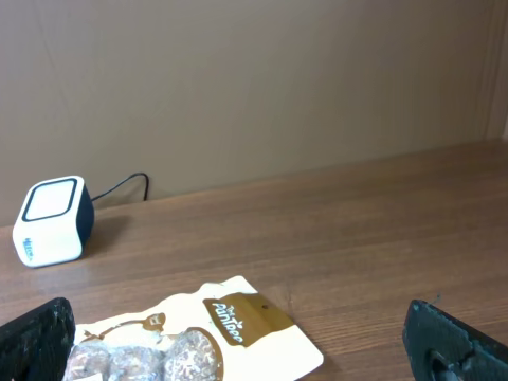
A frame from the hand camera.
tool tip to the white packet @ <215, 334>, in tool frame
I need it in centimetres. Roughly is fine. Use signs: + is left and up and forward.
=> (2, -16, 14)
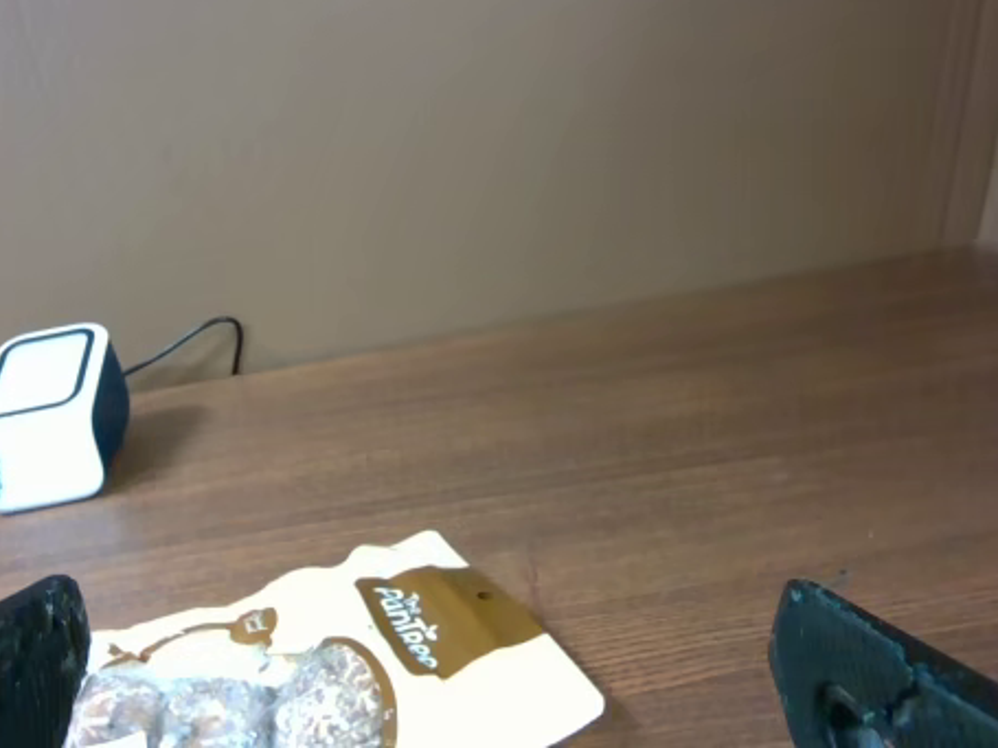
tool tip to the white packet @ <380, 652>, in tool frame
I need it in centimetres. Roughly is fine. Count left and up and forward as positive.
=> (2, -16, 14)
